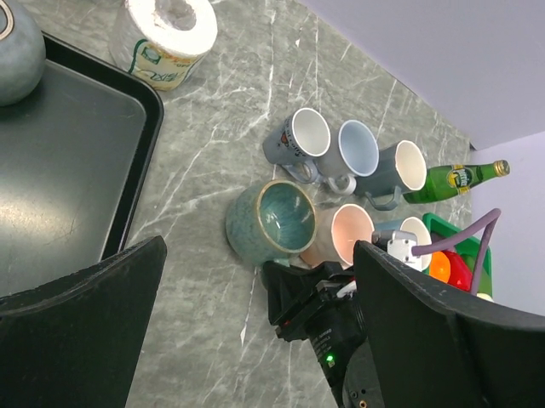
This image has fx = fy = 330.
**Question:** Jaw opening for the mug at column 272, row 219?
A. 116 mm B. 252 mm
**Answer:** A

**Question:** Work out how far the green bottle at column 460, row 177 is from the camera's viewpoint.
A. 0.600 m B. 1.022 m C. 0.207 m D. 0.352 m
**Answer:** A

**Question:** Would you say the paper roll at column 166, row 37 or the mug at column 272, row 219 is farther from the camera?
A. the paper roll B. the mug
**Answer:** B

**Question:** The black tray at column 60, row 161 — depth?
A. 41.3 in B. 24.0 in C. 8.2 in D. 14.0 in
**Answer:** D

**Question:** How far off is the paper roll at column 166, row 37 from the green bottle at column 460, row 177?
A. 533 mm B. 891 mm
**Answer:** A

